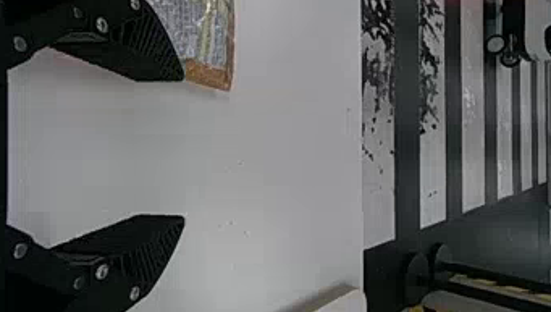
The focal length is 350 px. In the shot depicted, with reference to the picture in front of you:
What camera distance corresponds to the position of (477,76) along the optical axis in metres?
2.91

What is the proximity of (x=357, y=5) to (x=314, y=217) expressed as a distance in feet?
1.03

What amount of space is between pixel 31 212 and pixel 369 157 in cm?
171.0

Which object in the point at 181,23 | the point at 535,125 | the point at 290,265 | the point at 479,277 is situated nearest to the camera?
the point at 181,23

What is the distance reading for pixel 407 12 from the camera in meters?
2.09

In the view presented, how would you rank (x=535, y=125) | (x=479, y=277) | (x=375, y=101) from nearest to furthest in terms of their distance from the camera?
(x=375, y=101)
(x=479, y=277)
(x=535, y=125)

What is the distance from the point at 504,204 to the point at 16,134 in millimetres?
4171

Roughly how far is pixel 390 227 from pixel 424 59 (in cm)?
113.0

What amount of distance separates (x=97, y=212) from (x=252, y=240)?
0.520 ft

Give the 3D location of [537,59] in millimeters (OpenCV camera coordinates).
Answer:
(2195, -814, 2743)

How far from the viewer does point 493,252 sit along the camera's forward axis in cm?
325.7

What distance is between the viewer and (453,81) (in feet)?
8.42

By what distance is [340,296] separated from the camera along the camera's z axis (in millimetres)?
461

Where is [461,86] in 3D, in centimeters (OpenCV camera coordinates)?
(147.9, -55.3, 266.6)

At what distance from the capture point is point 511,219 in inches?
143.67

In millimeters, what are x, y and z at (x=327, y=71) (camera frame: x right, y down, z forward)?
(69, -112, 460)

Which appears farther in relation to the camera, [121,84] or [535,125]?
[535,125]

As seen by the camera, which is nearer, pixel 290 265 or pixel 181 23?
pixel 181 23

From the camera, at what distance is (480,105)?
2.97m

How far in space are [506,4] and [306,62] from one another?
323.2 centimetres

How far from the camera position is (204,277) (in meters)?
0.34

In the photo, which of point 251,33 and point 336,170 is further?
point 336,170

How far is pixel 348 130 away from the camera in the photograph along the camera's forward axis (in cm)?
49.2
